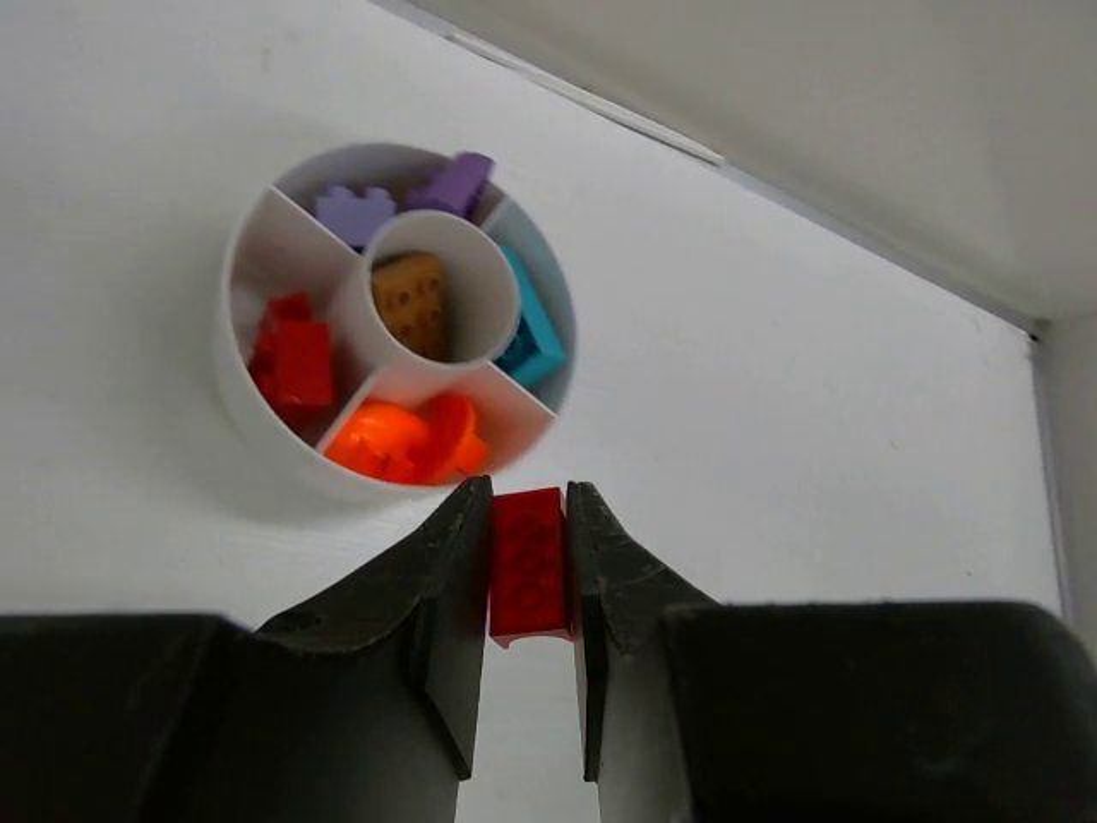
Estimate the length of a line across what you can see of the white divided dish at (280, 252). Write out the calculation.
Physical size ≈ 15.0 cm
Edge pixels: (215, 323), (573, 323)
Size in the image = 573 − 215 = 358 px
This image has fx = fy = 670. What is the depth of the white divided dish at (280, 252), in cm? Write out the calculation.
Depth = focal length × physical size ÷ size in the image = 670 × 15.0 ÷ 358 = 28.1 cm
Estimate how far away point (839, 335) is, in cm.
57.1
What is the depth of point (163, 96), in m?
0.328
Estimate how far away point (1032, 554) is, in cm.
66.9
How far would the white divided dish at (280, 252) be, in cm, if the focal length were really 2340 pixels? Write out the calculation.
Depth = focal length × physical size ÷ size in the image = 2340 × 15.0 ÷ 358 = 98.0 cm
